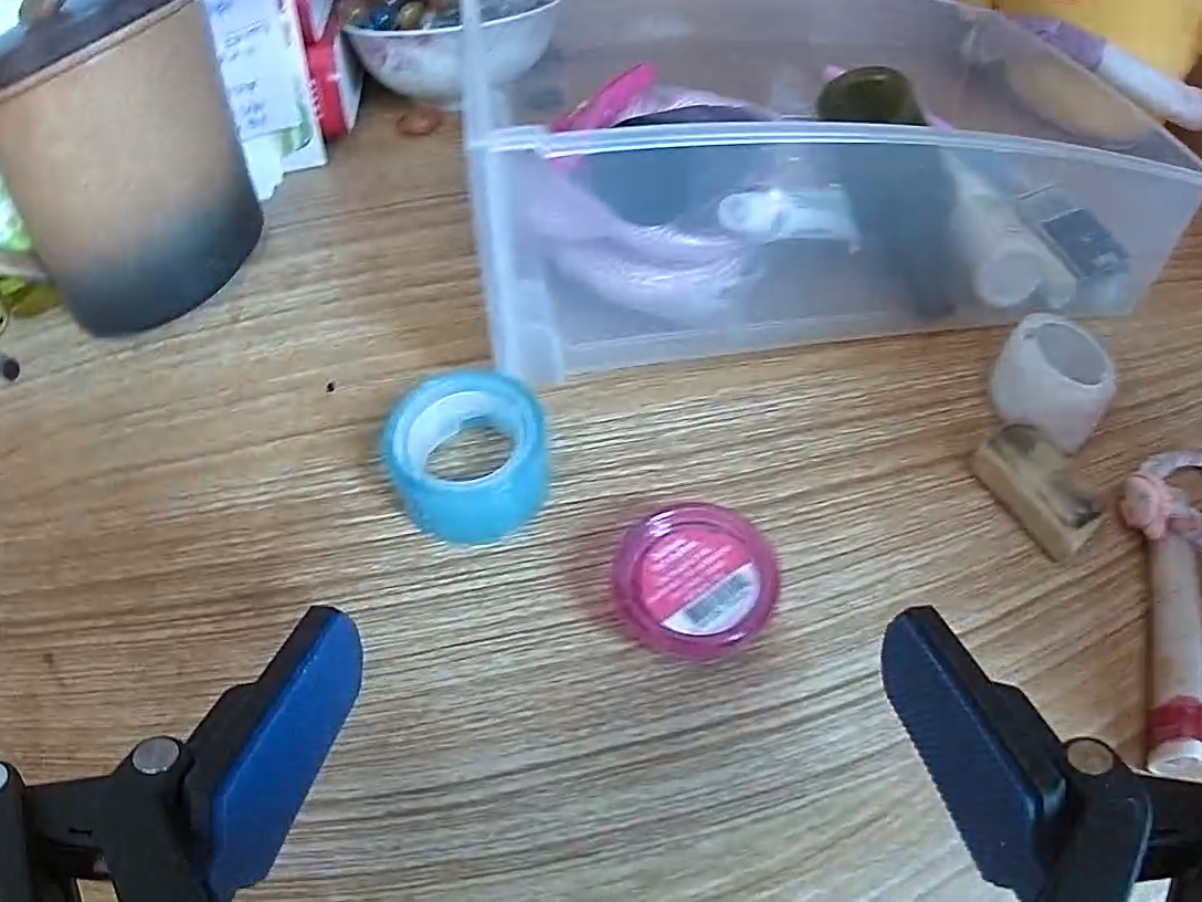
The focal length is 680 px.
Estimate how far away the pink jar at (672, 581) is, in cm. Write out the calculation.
True size ≈ 3.5 cm
Endpoints: (611, 581), (779, 581)
Apparent size = 779 - 611 = 168 px
Distance from the camera = focal length × true size / apparent size = 680 × 3.5 / 168 = 14.2 cm
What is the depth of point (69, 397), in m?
0.18
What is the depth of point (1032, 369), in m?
0.17
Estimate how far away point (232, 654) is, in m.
0.13
